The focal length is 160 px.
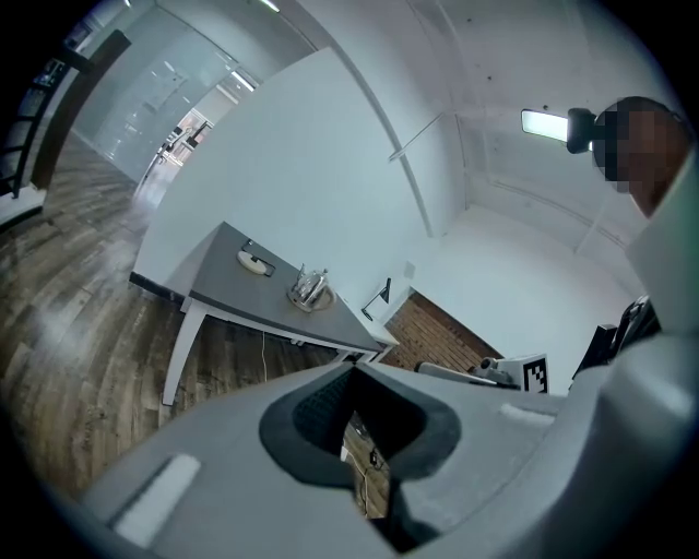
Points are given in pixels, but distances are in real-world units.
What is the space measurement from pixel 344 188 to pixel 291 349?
158.2 cm

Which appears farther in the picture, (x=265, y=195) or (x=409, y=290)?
(x=409, y=290)

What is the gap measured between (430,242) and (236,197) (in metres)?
2.253

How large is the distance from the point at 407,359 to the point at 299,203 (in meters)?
2.038

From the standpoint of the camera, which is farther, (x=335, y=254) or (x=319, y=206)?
(x=335, y=254)

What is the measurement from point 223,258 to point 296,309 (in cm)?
37.5

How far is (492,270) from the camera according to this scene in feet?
5.397

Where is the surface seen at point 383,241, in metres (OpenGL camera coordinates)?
(0.335, 0.416, -1.708)

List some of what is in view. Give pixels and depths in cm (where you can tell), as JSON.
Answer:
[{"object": "wooden floor", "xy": [76, 329]}, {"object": "brick wall", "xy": [437, 333], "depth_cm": 185.2}, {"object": "grey worktop", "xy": [263, 292], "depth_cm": 61.0}, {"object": "steel kettle", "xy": [308, 289], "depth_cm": 76.8}]

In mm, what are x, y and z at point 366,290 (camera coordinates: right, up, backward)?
(168, -122, -1954)

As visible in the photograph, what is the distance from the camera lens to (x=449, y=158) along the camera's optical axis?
151.2 cm

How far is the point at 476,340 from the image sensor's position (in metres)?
1.557

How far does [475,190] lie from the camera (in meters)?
1.901

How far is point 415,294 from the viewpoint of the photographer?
7.399ft

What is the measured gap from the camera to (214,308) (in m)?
0.376

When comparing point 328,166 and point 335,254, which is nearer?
point 328,166

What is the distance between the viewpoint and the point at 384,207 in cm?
149.2

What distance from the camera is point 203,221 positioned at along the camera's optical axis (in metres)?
0.782
